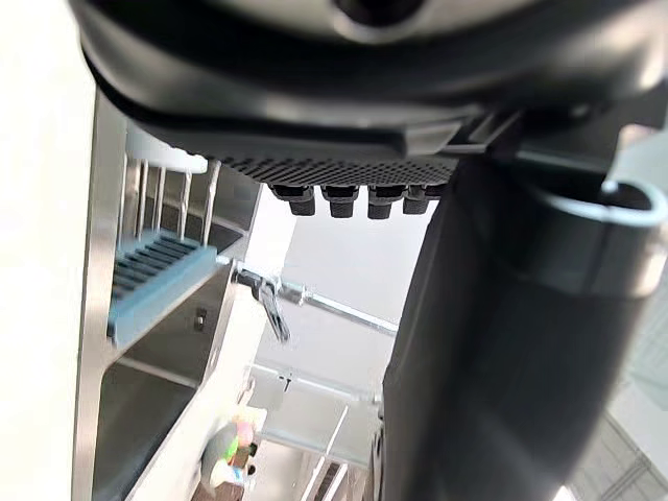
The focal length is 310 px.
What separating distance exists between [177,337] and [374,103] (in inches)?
23.95

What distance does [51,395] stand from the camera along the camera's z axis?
0.177 meters

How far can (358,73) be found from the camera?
4.0cm

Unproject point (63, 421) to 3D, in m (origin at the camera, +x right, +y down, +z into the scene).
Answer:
(-0.183, 0.099, 0.195)

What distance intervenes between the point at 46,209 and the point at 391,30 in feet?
0.564

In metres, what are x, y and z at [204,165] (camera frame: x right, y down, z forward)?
(-0.124, -0.086, 0.264)

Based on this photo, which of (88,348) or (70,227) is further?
(88,348)

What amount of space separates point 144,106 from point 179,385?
2.099 feet

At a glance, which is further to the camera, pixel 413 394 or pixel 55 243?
pixel 55 243

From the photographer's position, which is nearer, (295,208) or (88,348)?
(295,208)

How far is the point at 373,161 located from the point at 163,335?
0.605m

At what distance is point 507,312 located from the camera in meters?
0.046

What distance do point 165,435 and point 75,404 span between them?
0.350m

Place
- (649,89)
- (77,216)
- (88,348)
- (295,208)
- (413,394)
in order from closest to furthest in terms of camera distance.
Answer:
1. (649,89)
2. (413,394)
3. (295,208)
4. (77,216)
5. (88,348)

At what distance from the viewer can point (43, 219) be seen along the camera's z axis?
13.6 cm

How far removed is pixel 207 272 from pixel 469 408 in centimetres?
37.6

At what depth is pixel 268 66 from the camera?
0.130 feet

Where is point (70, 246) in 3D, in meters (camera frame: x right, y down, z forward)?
(-0.143, -0.010, 0.158)

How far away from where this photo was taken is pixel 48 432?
18.4 cm

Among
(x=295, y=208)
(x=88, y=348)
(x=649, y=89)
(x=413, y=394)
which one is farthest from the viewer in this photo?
(x=88, y=348)

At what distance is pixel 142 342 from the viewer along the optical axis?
549mm

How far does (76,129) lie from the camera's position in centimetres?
13.8

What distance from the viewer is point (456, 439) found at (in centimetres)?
5.4
